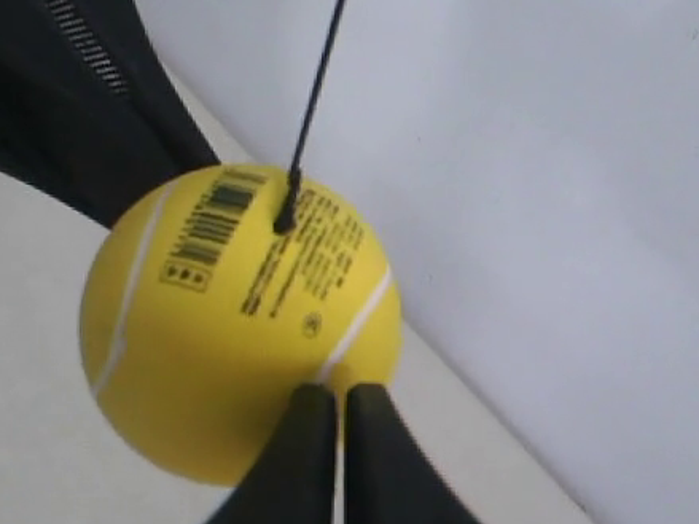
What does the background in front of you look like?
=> It is plain and pale, with a light beige area beside a whitish-grey one.
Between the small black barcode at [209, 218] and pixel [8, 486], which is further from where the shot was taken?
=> Pixel [8, 486].
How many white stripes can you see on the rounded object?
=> Two
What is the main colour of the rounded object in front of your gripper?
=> Yellow
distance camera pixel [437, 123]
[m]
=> 0.414 m.
